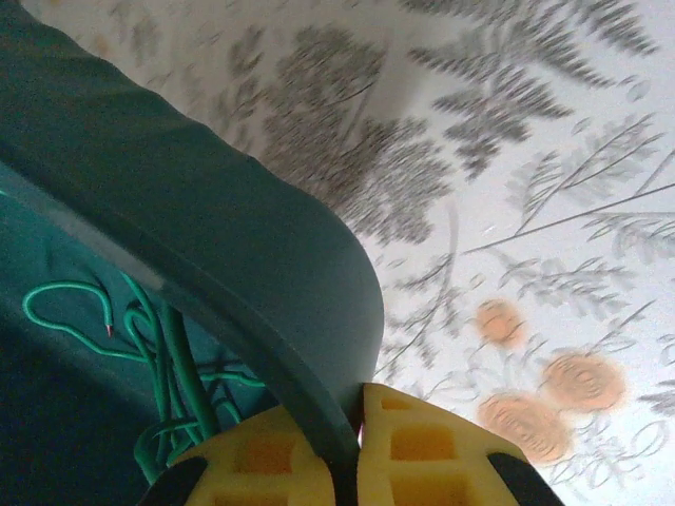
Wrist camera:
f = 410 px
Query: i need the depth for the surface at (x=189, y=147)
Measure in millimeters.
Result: ~80 mm
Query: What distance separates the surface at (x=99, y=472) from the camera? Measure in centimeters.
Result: ~15.9 cm
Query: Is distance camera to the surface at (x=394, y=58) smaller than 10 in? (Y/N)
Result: Y
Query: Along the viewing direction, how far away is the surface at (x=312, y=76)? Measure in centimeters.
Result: ~18.5 cm
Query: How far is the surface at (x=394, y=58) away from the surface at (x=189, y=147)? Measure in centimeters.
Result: ~11.0 cm
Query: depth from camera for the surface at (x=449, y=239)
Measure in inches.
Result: ~6.9 in
